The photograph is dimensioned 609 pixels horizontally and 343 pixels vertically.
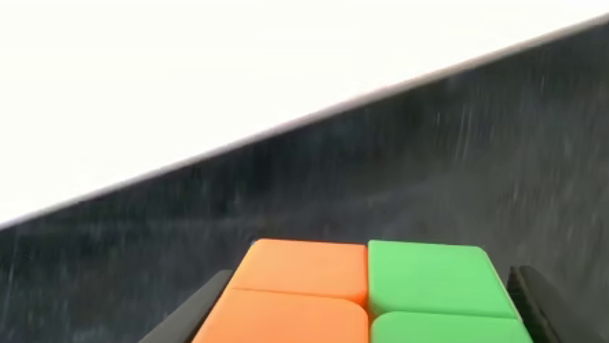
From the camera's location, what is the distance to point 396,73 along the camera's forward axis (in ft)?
0.667

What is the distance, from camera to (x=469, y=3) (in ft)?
0.677

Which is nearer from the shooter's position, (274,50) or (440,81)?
(274,50)

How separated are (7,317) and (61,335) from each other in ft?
0.120

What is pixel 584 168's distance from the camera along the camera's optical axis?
0.270 metres

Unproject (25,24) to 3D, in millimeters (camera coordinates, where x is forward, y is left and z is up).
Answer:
(232, 139, 74)

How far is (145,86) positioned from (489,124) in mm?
206

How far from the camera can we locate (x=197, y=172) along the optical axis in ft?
0.975

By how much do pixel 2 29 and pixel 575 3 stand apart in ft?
0.922

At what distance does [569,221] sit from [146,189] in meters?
0.266

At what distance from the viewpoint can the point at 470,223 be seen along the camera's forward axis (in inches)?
10.73

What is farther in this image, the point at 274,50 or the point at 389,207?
the point at 389,207

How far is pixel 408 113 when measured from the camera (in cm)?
29.1

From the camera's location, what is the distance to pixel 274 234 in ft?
0.929

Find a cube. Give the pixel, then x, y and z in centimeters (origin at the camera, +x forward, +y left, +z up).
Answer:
(371, 320), at (8.0, -1.2, -2.6)

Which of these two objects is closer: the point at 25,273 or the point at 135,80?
the point at 135,80

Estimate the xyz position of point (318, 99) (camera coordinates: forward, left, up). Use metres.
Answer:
(0.204, -0.007, 0.033)

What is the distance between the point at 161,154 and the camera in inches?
8.14
